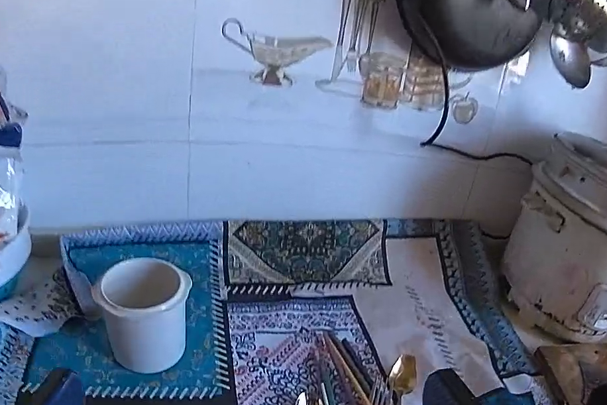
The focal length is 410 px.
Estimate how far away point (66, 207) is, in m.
0.529
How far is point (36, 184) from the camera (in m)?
0.502
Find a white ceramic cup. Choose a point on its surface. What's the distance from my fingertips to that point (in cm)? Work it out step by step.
Where the fingertips would meet: pixel (251, 362), depth ≈ 13.1 cm
White ceramic cup: pixel (143, 294), depth ≈ 42.2 cm
Forward = object depth - fingertip depth = 42.2 - 13.1 = 29.1 cm
Right of the fingertips ≈ -11.6 cm
Down from the fingertips ≈ 0.6 cm
Straight-line distance = √(forward² + right² + down²) = √(29.1² + (-11.6)² + 0.6²) = 31.3 cm
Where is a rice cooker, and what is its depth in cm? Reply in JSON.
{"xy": [584, 240], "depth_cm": 40.5}
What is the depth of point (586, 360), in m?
0.433
